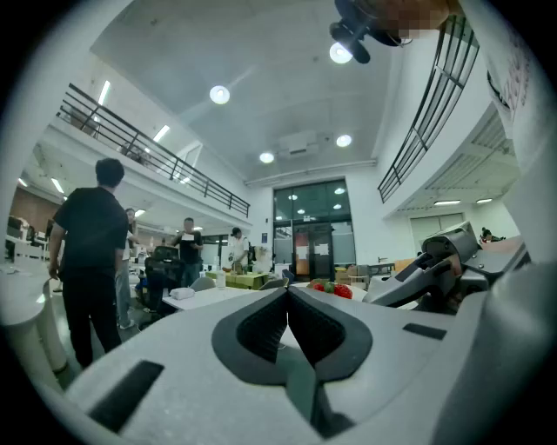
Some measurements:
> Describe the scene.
A wide-angle camera looks over a pale tabletop with a dark gripper in front. Several people stand among tables in a tall white room, with a dark-framed glass doorway at the back. Railings run along the upper level on both sides, and round lights shine from the ceiling.
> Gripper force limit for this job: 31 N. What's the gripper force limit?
The gripper force limit is 31 N.
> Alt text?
A fisheye view past a dark gripper shows people standing in a bright, high-ceilinged workspace.
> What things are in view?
Gripper, tables, people, railings, ceiling lights, red objects, glass doors
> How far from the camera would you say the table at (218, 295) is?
Approx. 3.2 ft
